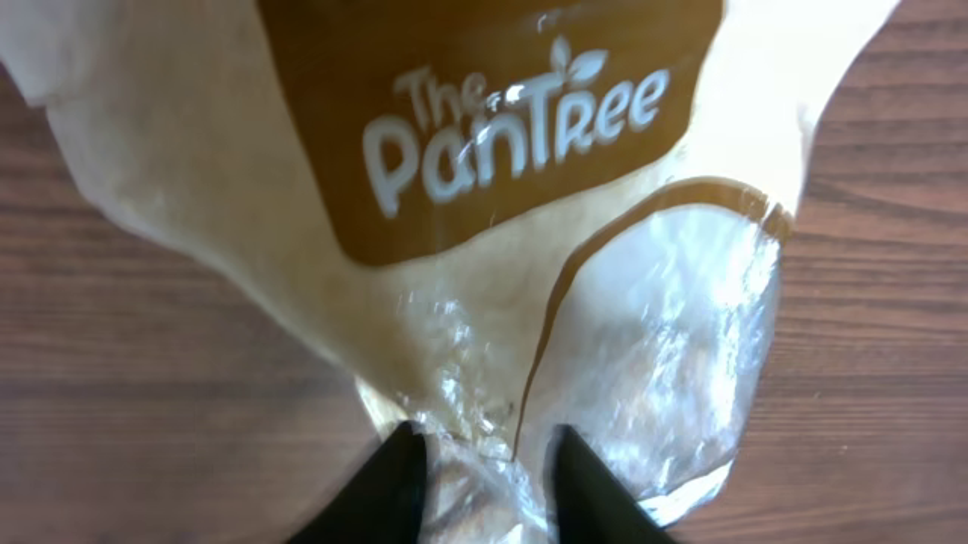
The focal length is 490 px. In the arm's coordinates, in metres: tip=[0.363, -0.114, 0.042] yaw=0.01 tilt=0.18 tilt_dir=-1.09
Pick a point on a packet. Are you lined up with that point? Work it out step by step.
Packet: at (481, 180)
Where the gripper would land: (469, 318)
Gap right in the image ~ 0.003 m
Gap up in the image ~ 0.036 m
Image right, in the arm's axes = (cos(yaw), sin(yaw)) = (cos(0.01), sin(0.01)) = (1.000, 0.010)
Image up, in the arm's axes = (-sin(yaw), cos(yaw)) = (-0.010, 1.000)
Move = gap right * image right + gap up * image up = 0.003 * (1.000, 0.010) + 0.036 * (-0.010, 1.000) = (0.003, 0.036) m
New position = tip + move = (0.363, -0.114) + (0.003, 0.036) = (0.366, -0.078) m
Length of the move = sqrt(0.003**2 + 0.036**2) = 0.036 m
Lined up (within 0.02 m)? 0.036 >= 0.02, so no
